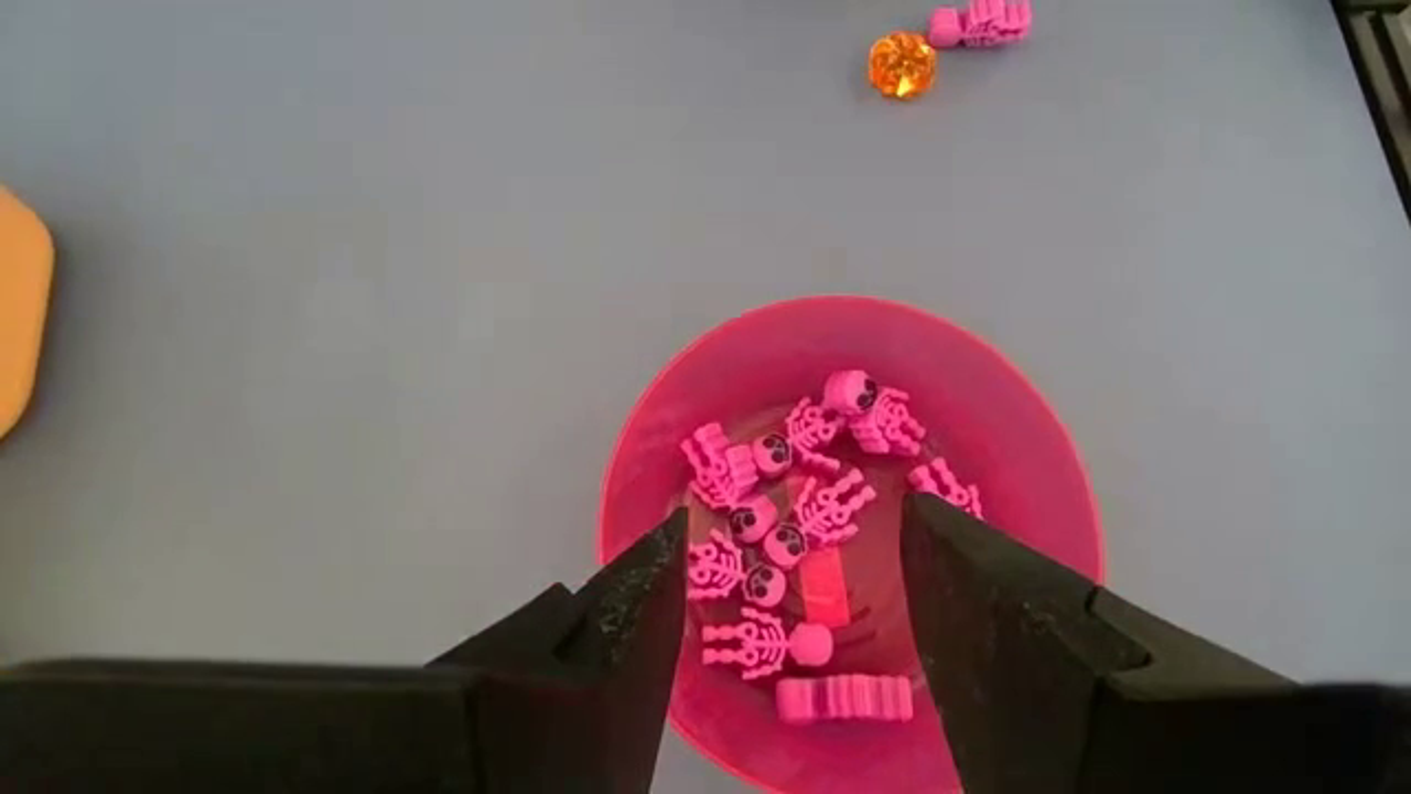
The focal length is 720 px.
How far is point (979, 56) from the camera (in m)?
0.26
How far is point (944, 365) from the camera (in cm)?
19.1
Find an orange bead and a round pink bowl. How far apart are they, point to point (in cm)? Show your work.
Orange bead: pixel (905, 56), depth ≈ 25.2 cm
Round pink bowl: pixel (761, 362), depth ≈ 19.7 cm
Offset across the image ≈ 12.5 cm
Depth offset = 25.2 - 19.7 = 5.5 cm
Straight-line distance = √(offset across the image² + depth offset²) = √(12.5² + 5.5²) = 13.7 cm
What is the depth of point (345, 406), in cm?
21.9
